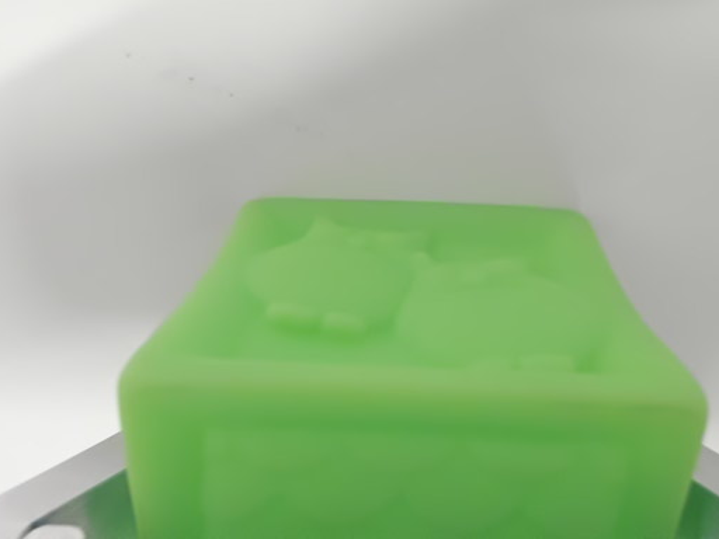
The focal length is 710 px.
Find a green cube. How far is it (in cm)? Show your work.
Location: (379, 369)
Edge pixels: (127, 369), (684, 369)
Size in the image = 684 − 127 = 557 px
True size ≈ 5.5 cm
Depth = focal length × true size / size in the image = 710 × 5.5 / 557 = 7.0 cm
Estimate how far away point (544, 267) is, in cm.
9.3
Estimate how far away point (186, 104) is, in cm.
10.7
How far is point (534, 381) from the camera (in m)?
0.070
